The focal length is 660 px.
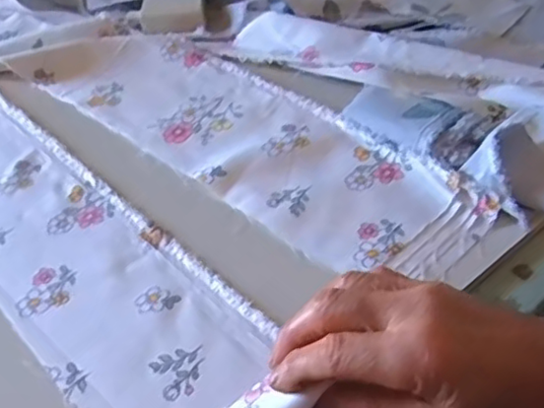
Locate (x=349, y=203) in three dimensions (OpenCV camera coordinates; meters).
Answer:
(0.055, 0.001, 0.454)

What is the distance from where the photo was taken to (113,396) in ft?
1.223

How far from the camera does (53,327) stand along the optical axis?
414mm

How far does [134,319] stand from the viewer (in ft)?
1.345

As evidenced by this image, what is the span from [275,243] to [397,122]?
0.431 ft

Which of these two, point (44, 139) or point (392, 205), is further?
point (44, 139)

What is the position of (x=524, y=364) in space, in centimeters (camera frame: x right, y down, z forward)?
(11.6, 7.3, 28.7)

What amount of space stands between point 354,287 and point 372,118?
0.195 metres

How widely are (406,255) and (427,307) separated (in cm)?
10.9

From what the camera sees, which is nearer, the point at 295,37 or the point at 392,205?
the point at 392,205

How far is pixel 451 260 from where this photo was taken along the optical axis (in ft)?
1.326

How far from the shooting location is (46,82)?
0.625 m

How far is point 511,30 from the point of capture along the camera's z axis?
577mm

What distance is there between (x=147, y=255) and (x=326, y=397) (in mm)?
175

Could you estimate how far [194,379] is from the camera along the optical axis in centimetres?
37.3

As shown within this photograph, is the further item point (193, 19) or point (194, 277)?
point (193, 19)

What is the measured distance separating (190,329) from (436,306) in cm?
16.0

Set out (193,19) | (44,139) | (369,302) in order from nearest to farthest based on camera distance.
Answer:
1. (369,302)
2. (44,139)
3. (193,19)

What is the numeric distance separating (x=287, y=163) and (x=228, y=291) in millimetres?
122

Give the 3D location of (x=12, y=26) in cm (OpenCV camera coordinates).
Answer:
(-26.3, -18.0, 70.9)

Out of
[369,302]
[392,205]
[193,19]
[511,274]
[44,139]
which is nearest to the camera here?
[369,302]

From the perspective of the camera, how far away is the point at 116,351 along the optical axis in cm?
39.5

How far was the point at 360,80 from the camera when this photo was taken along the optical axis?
0.530 meters
